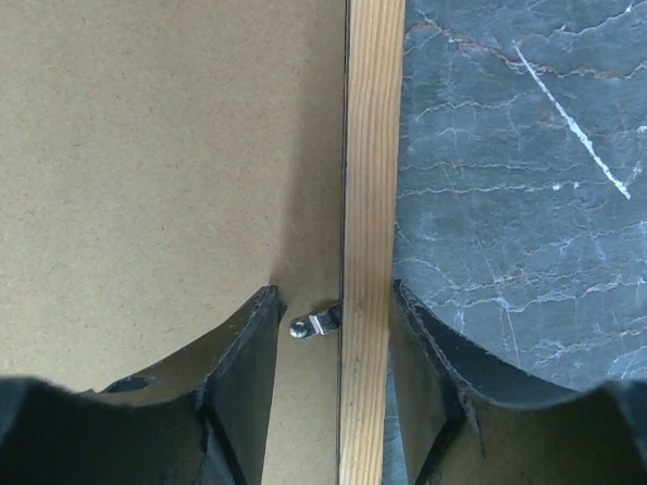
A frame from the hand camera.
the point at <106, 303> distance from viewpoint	16.1 centimeters
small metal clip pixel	<312, 326>
